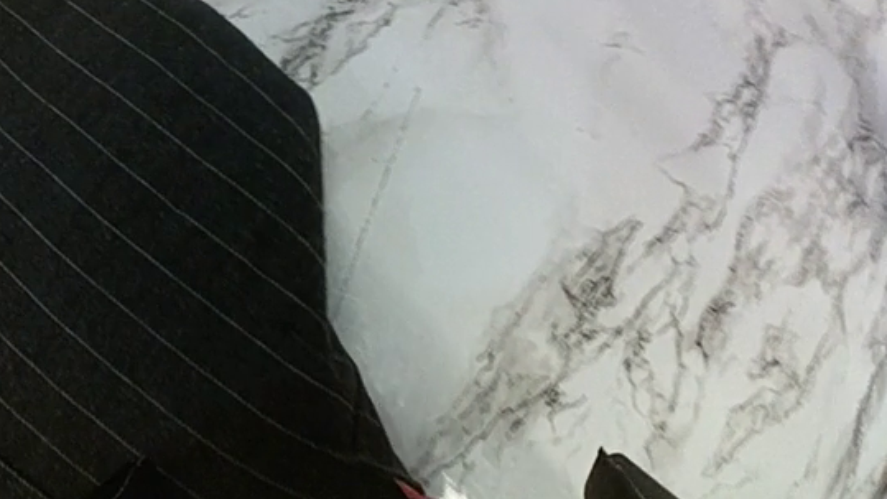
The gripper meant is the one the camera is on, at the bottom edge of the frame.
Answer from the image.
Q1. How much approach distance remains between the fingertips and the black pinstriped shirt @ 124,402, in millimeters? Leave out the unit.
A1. 14

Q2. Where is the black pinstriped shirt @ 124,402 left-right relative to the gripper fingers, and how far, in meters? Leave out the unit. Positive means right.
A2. -0.052

